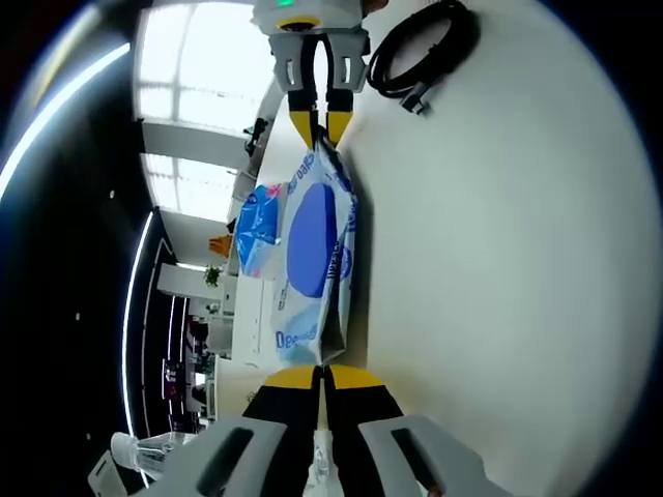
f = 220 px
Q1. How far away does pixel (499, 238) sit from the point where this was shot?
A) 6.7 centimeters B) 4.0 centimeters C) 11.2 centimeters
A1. A

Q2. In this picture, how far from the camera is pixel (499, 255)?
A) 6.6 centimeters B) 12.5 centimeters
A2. A

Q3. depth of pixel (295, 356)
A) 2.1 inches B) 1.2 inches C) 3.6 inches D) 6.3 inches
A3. D

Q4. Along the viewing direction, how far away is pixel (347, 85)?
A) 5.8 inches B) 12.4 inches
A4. A

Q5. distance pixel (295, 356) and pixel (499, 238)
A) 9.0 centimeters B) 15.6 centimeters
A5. B

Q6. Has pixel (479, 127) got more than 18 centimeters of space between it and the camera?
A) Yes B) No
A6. B

